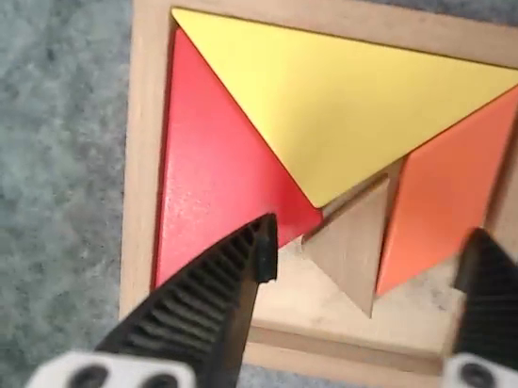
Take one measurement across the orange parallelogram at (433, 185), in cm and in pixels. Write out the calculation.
Physical span ≈ 2.6 cm
Edges: (400, 175), (488, 202)
Span in the image = sqrt((488 - 400)^2 + (202 - 175)^2) = 92 px
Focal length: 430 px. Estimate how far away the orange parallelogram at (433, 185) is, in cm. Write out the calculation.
Distance = focal length * physical span / span in the image = 430 * 2.6 / 92 = 12.2 cm
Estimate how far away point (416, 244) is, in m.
0.13
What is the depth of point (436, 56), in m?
0.11
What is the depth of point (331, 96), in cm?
11.9
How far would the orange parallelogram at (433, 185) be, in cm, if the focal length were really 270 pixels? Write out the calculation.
Distance = focal length * physical span / span in the image = 270 * 2.6 / 92 = 7.6 cm
